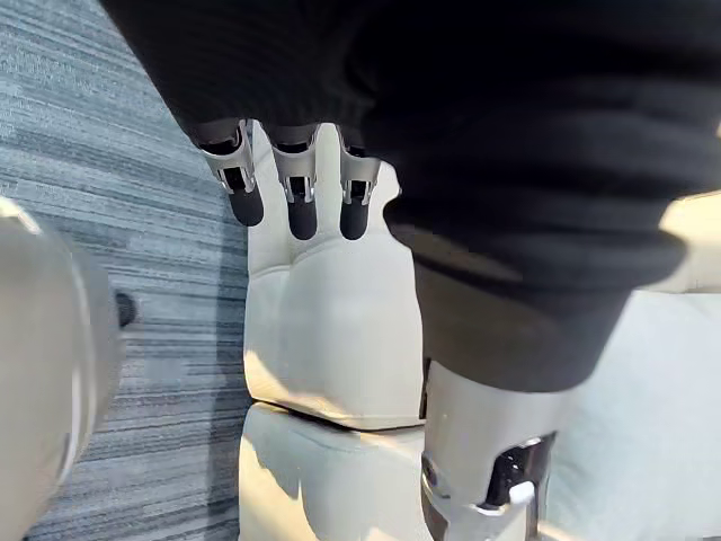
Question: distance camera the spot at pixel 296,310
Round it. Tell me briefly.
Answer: Looking through the camera, the spot at pixel 296,310 is about 18in away.

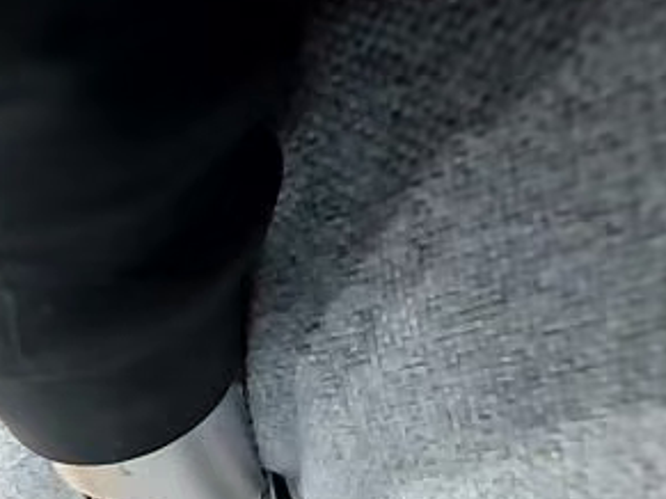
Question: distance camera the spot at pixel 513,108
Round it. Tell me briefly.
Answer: Looking through the camera, the spot at pixel 513,108 is about 2in away.

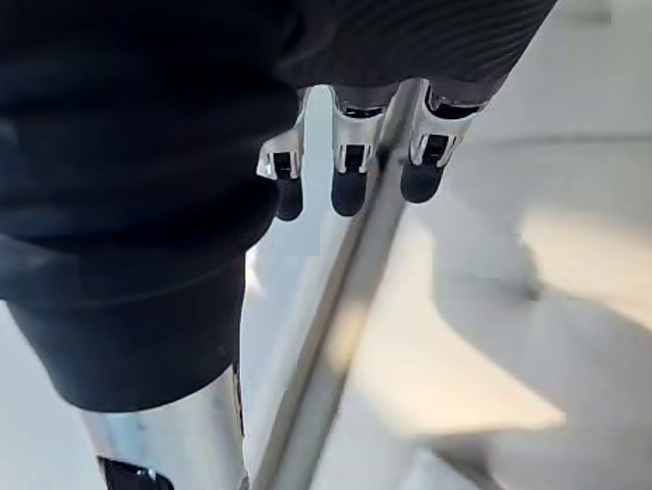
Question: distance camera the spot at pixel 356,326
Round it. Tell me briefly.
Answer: Looking through the camera, the spot at pixel 356,326 is about 22in away.

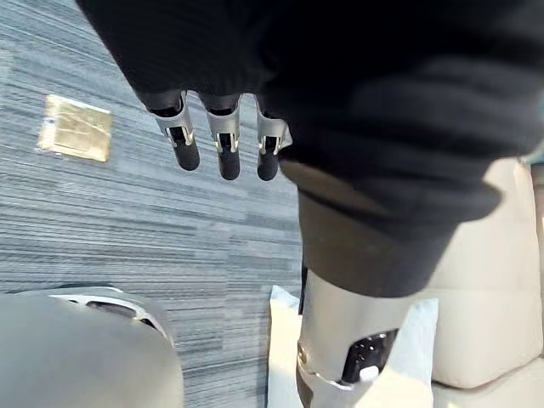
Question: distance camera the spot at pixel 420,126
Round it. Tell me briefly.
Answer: Looking through the camera, the spot at pixel 420,126 is about 2in away.

